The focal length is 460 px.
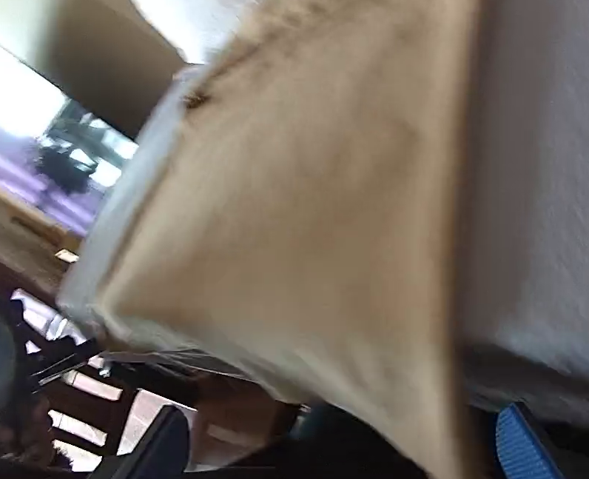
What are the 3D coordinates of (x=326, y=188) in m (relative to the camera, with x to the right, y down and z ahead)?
(0.015, -0.025, 0.220)

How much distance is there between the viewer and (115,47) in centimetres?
97.5

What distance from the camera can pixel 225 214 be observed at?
29.7cm

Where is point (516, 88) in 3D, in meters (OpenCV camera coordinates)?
(0.086, -0.063, 0.159)

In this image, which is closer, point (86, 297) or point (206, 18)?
point (86, 297)

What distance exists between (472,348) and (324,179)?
12.4 centimetres

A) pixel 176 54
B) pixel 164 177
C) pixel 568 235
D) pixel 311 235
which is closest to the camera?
pixel 568 235

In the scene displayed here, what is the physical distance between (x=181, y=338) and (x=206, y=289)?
44mm

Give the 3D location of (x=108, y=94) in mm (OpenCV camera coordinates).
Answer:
(-493, -389, 1092)

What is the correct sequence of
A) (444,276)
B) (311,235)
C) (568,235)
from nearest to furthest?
(568,235)
(444,276)
(311,235)

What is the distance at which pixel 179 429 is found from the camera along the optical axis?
0.326ft

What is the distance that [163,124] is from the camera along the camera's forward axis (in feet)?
2.281

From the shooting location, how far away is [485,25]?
0.198 meters

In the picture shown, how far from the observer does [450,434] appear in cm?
12.2

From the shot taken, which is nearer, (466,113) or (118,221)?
(466,113)

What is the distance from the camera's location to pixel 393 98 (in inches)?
8.60

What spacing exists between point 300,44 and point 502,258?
32.1 centimetres

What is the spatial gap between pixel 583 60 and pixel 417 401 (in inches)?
5.57

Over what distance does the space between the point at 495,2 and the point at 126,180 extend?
1.970ft

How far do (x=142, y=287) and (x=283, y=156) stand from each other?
167mm

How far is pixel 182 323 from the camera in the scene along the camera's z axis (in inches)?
10.69

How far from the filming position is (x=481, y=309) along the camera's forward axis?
12.4 cm
